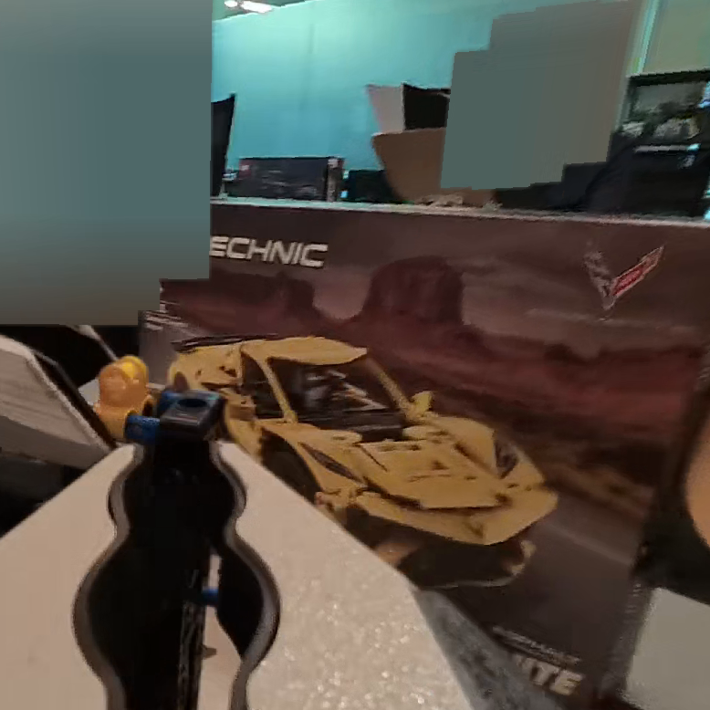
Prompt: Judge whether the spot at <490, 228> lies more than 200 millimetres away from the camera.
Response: Yes.

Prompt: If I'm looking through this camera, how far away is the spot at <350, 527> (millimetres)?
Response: 489 millimetres.

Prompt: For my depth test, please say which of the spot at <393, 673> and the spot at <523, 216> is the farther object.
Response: The spot at <523, 216>.

